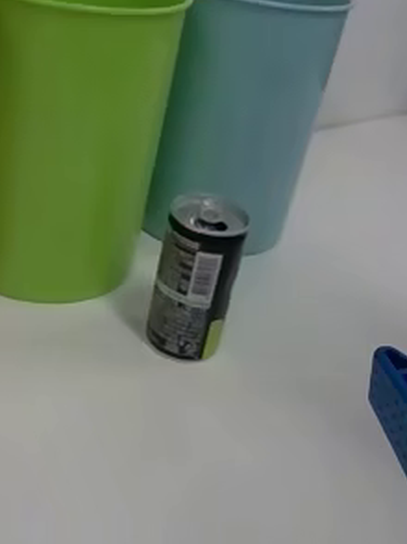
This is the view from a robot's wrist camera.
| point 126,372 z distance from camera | 47.8 centimetres |
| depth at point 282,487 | 42.7 centimetres |
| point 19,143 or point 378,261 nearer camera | point 19,143 |
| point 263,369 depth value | 51.0 centimetres |
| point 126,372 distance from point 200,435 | 6.5 centimetres |
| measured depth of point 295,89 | 56.1 centimetres |
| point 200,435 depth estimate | 44.6 centimetres |
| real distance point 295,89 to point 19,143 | 22.6 centimetres |
